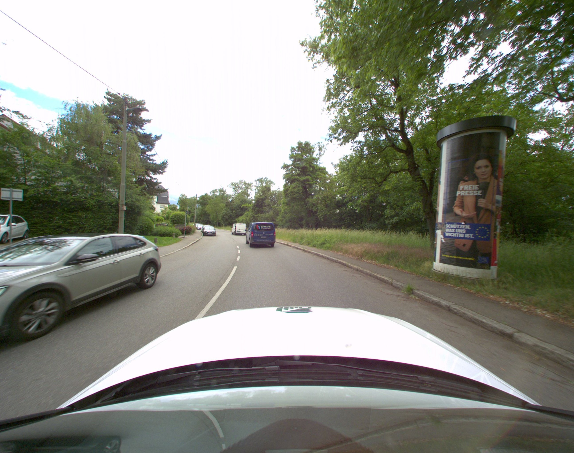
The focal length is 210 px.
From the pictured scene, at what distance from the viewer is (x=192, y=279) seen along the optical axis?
6.60 m

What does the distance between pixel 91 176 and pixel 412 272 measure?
22347 mm

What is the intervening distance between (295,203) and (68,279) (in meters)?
27.7

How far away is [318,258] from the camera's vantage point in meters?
10.4

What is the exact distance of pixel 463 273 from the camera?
549 cm

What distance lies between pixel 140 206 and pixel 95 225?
335 cm

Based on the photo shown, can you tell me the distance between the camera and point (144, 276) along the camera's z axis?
5544mm

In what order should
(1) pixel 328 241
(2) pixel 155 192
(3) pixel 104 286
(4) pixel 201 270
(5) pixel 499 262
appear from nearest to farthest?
(3) pixel 104 286 < (5) pixel 499 262 < (4) pixel 201 270 < (1) pixel 328 241 < (2) pixel 155 192

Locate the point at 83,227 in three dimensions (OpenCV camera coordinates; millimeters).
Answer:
(-16141, 202, 16678)

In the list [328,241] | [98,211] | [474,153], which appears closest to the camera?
[474,153]

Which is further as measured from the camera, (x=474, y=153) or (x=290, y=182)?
(x=290, y=182)

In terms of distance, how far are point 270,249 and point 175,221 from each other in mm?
26671

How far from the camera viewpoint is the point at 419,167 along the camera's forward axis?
10.6 meters

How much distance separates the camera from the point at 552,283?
4.41 metres

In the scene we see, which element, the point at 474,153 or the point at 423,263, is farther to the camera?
the point at 423,263

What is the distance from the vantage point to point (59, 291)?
3457mm

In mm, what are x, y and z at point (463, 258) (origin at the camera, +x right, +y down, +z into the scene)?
(4418, 837, 5514)

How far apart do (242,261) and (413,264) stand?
6750mm

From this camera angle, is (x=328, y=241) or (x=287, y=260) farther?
(x=328, y=241)

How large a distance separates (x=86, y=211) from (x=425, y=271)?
75.1 ft

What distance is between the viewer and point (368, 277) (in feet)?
21.1

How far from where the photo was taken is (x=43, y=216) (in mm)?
15595

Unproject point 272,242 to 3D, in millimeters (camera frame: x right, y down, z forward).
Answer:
(-1346, 1213, 15209)
